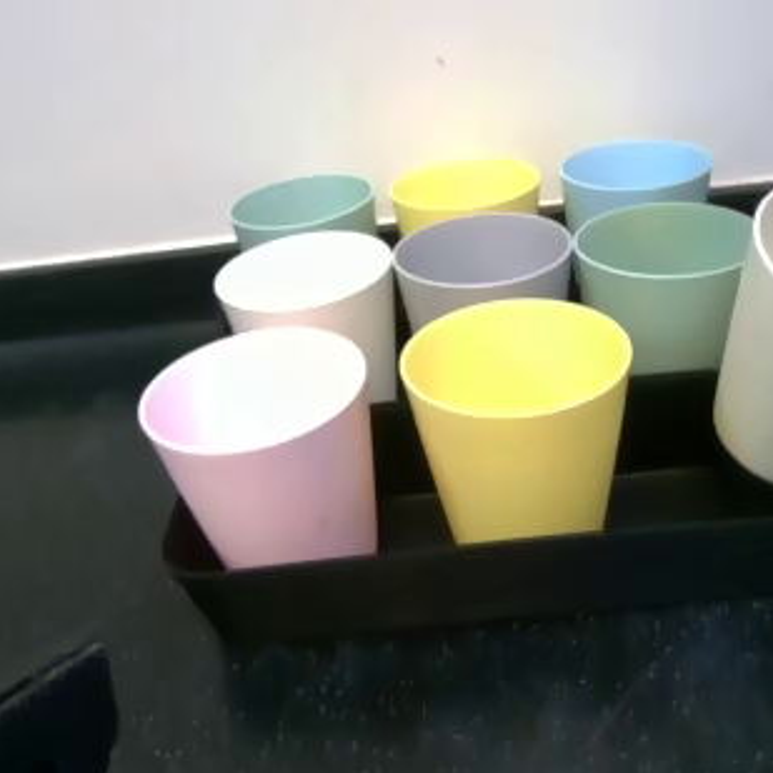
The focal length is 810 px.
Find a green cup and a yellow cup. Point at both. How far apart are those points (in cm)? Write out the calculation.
Green cup: pixel (659, 251), depth ≈ 37.1 cm
Yellow cup: pixel (514, 363), depth ≈ 29.8 cm
Offset across the image ≈ 9.3 cm
Depth offset = 37.1 - 29.8 = 7.3 cm
Straight-line distance = sqrt(offset across the image^2 + depth offset^2) = sqrt(9.3^2 + 7.3^2) = 11.8 cm
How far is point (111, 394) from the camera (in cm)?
45.2
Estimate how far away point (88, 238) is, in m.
0.491
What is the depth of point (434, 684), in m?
0.270
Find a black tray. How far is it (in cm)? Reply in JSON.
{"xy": [714, 536], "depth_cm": 26.2}
